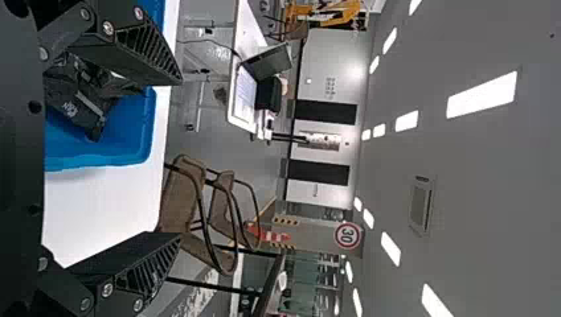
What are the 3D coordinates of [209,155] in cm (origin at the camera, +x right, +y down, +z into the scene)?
(-81.6, -2.1, 311.6)

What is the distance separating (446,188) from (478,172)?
0.669m

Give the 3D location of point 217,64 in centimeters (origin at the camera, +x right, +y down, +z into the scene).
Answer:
(-70.3, -97.4, 299.4)

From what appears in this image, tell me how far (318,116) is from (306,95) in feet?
2.521

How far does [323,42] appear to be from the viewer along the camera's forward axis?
870.2 cm

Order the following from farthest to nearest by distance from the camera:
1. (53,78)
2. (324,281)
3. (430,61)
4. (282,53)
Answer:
1. (324,281)
2. (430,61)
3. (282,53)
4. (53,78)

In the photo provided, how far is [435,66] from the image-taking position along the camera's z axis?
4273mm

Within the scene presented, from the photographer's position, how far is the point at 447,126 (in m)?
3.644

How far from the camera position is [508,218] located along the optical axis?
7.667 ft

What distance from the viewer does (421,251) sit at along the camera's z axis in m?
4.009

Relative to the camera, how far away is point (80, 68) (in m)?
0.370

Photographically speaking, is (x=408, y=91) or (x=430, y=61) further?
(x=408, y=91)

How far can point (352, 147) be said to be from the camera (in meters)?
9.291

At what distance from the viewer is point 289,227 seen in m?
8.217

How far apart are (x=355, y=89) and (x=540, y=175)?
7.145 metres

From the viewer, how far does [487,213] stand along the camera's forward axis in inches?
103.26

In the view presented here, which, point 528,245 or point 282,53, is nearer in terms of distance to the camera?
point 282,53

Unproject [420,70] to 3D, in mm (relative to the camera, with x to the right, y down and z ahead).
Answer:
(2340, -1503, 4956)

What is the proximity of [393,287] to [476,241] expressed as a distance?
2717mm

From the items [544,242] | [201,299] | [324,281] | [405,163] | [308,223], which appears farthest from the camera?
[324,281]

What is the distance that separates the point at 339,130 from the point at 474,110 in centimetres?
625.1

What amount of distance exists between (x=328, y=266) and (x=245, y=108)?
1014.3 cm

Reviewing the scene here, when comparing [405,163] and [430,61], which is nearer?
[430,61]
